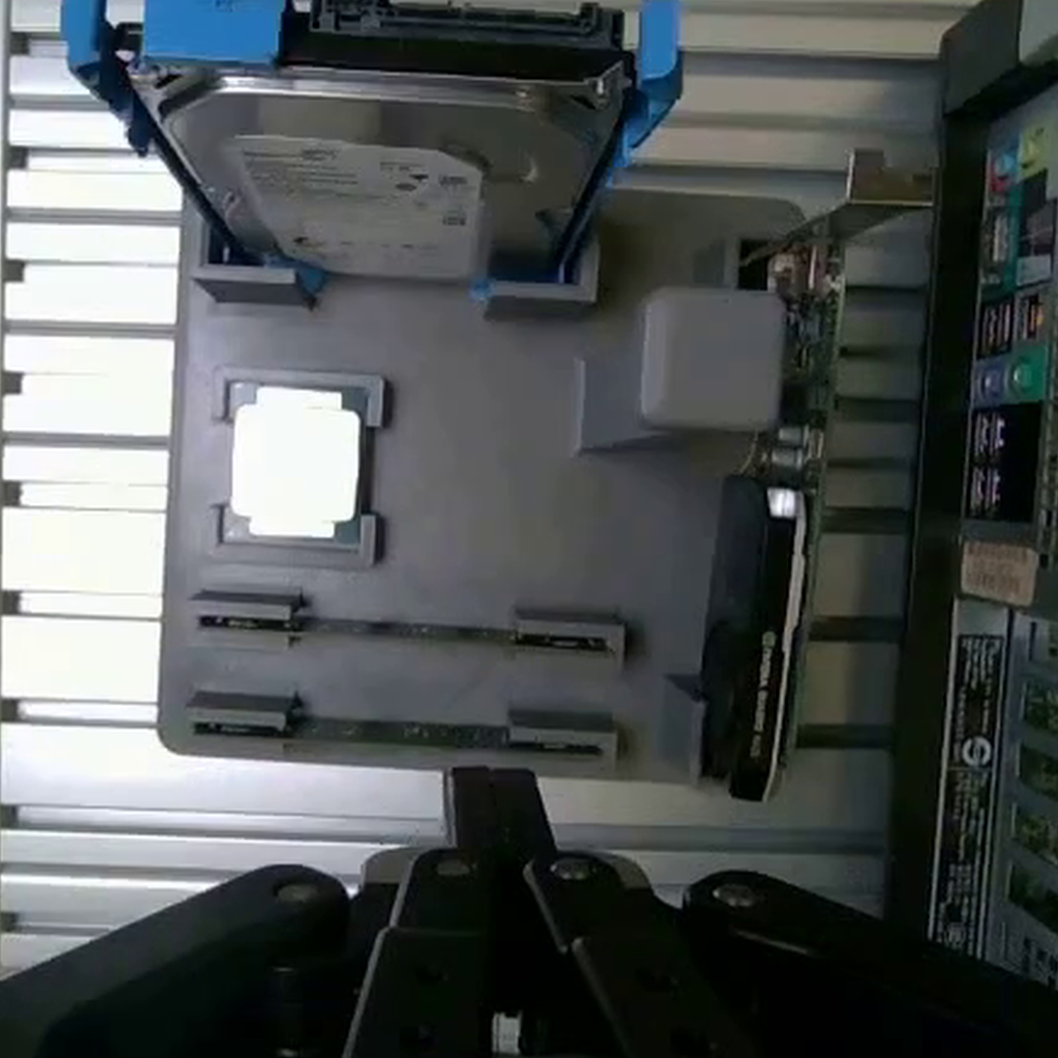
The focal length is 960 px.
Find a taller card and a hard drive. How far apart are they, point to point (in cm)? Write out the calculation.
Taller card: at (761, 640), depth ~ 26.1 cm
Hard drive: at (374, 175), depth ~ 22.8 cm
Offset in the image plane ~ 15.6 cm
Depth offset = 26.1 - 22.8 = 3.3 cm
Distance = sqrt(offset in the image plane**2 + depth offset**2) = sqrt(15.6**2 + 3.3**2) = 15.9 cm
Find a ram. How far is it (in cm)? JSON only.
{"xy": [407, 729], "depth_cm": 33.7}
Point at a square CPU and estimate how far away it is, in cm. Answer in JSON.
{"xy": [299, 466], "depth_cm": 31.9}
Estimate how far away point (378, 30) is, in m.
0.18
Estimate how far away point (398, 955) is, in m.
0.09
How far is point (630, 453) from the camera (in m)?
0.33
